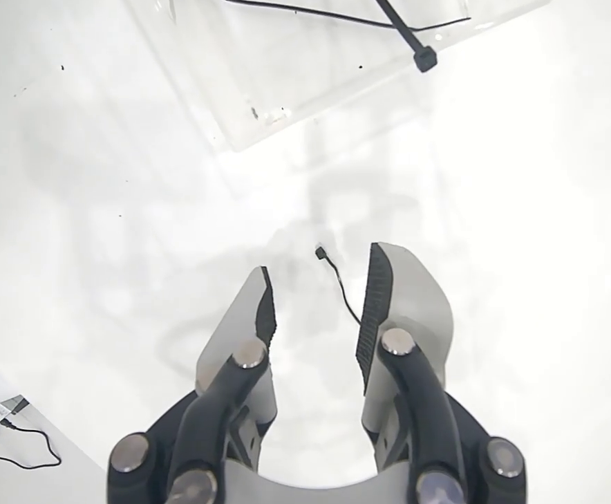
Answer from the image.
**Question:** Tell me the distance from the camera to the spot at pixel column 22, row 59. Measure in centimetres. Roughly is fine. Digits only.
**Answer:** 13

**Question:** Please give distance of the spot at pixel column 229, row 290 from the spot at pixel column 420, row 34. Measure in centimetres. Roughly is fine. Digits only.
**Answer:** 14

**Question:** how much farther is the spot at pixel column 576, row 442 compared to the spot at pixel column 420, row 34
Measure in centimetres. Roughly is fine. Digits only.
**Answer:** 10

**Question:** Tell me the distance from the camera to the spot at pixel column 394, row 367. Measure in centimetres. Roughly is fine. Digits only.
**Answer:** 8

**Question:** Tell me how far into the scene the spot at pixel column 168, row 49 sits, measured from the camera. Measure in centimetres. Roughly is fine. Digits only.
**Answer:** 12

